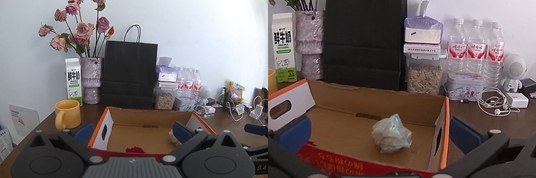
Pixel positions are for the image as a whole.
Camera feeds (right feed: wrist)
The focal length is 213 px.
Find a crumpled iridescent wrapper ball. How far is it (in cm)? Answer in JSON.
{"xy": [391, 136], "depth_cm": 31.7}
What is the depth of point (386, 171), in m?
0.217
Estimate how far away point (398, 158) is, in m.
0.325
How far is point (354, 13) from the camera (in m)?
0.629
